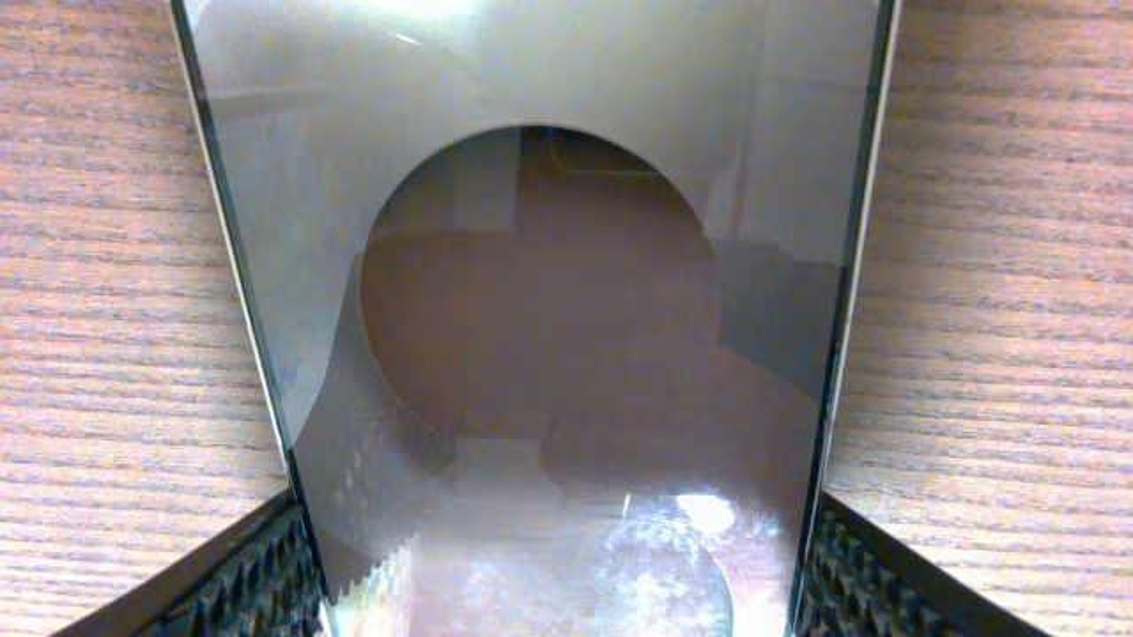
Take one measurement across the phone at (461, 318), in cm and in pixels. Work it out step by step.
Physical size: about 8.5 cm
Opposite edges: (246, 318), (848, 318)
Size in pixels = 848 - 246 = 602 px
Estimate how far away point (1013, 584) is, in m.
0.10
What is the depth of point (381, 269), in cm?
7.8
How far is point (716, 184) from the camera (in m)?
0.07
